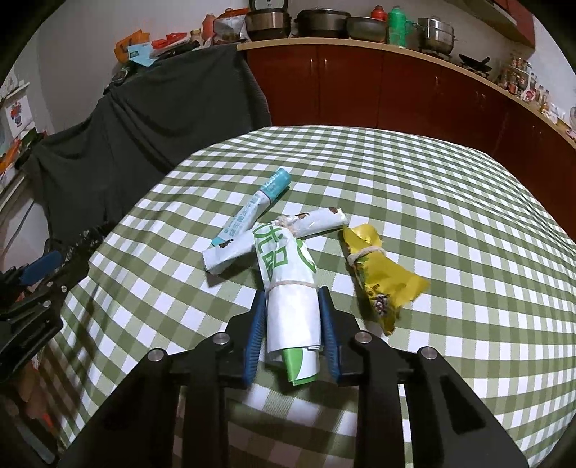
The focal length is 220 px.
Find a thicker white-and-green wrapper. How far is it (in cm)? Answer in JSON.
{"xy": [287, 265], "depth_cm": 11.1}
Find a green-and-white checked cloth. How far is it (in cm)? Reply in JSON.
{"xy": [450, 215], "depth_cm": 17.3}
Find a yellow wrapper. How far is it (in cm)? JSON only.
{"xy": [391, 286], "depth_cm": 10.6}
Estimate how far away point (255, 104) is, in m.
0.99
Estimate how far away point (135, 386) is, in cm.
4.5
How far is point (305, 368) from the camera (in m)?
0.08
